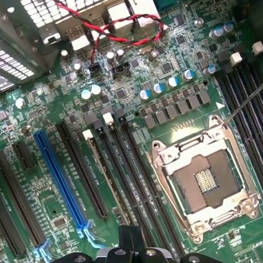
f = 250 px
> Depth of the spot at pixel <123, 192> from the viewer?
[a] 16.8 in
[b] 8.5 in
[b] 8.5 in
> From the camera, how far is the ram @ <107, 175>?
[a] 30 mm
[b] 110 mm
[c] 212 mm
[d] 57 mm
[c] 212 mm
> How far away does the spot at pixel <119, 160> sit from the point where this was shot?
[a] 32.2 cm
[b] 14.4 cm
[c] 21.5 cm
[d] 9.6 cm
[c] 21.5 cm
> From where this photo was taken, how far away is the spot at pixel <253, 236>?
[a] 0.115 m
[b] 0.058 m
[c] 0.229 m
[c] 0.229 m
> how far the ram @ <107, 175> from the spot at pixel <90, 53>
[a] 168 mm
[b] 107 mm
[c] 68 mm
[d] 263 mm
[b] 107 mm
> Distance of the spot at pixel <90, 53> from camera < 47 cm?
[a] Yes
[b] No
[a] Yes
